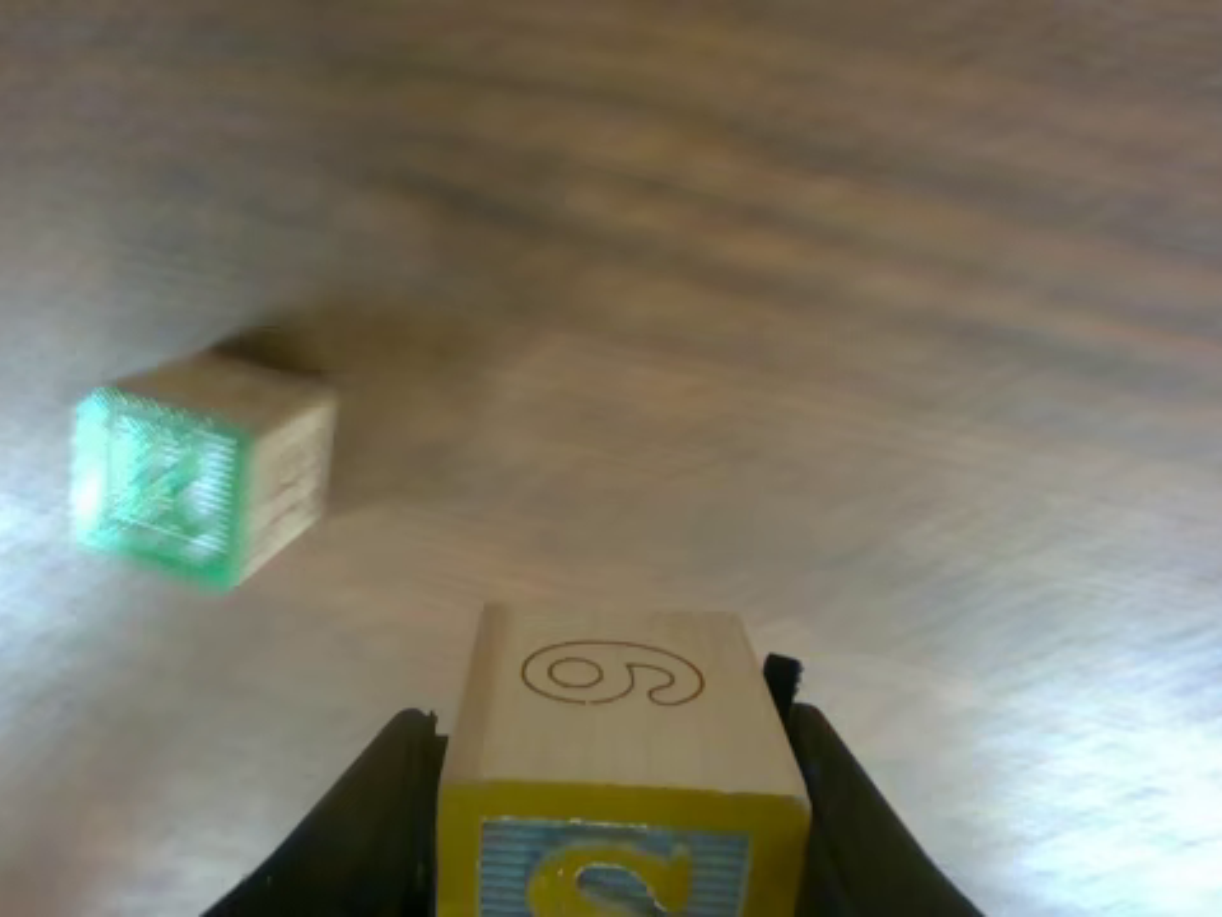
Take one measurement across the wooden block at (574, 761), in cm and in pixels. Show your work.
True size ≈ 3.0 cm
Edge pixels: (446, 761), (793, 761)
Size in pixels = 793 - 446 = 347 px
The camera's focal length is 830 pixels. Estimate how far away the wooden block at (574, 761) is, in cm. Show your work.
Distance from the camera = focal length · true size / size in pixels = 830 · 3.0 / 347 = 7.2 cm
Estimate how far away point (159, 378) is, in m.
0.152
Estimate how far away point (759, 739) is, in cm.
7.4
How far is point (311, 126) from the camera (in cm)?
14.6
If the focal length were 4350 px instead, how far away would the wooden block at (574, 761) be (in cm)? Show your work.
Distance from the camera = focal length · true size / size in pixels = 4350 · 3.0 / 347 = 37.6 cm
